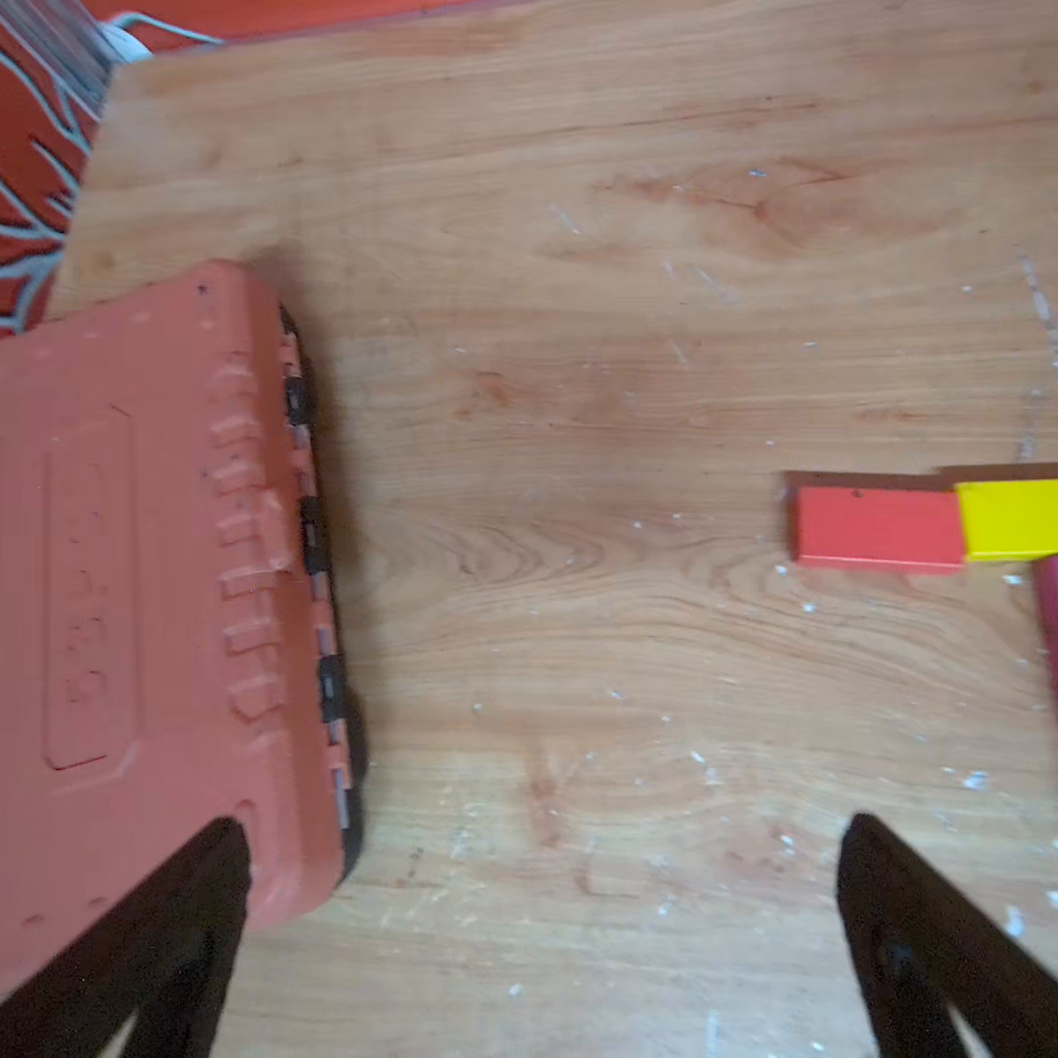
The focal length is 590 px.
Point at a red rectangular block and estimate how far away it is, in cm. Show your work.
Position in the image: (858, 526)
Opposite edges: (879, 568), (882, 489)
Size in the image = √((882 − 879)² + (568 − 489)²) = 79 px
True size ≈ 3.0 cm
Depth = focal length × true size / size in the image = 590 × 3.0 / 79 = 22.4 cm
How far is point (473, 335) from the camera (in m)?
0.308
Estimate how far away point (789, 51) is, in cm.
32.2
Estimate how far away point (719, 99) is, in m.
0.321
